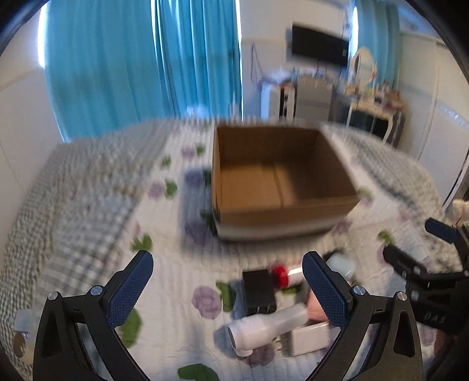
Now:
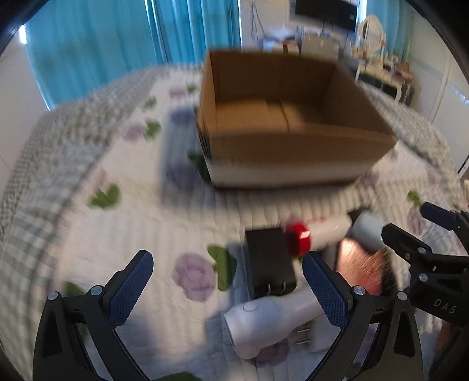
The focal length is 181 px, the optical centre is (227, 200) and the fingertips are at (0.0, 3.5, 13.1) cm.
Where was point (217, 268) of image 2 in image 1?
[223, 297]
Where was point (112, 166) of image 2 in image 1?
[143, 220]
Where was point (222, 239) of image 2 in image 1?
[226, 277]
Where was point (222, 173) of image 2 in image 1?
[226, 232]
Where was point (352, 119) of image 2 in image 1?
[331, 178]
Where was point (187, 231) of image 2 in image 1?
[201, 272]
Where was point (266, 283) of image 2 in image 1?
[257, 306]
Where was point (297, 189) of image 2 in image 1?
[282, 240]
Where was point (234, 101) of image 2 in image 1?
[235, 166]
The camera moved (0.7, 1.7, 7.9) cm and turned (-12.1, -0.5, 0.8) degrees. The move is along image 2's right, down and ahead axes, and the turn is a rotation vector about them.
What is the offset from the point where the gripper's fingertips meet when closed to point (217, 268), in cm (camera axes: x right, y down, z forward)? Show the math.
In image 1: (223, 297)
Lens distortion: too large to triangulate
Depth ≈ 16.7 cm
Right of the camera ≈ -0.9 cm
Down from the camera ≈ 6.6 cm
Offset = (right, down, depth) − fingertips = (-0.9, 6.6, 16.7) − (0.0, 3.5, 13.1) = (-0.9, 3.1, 3.6) cm
Is that point where the fingertips would close? no
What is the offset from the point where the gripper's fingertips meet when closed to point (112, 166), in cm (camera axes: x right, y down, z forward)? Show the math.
In image 1: (143, 220)
Lens distortion: too large to triangulate
Depth ≈ 17.3 cm
Right of the camera ≈ -13.0 cm
Down from the camera ≈ -3.9 cm
Offset = (right, down, depth) − fingertips = (-13.0, -3.9, 17.3) − (0.0, 3.5, 13.1) = (-13.0, -7.4, 4.2) cm
Is that point where the fingertips would close? no
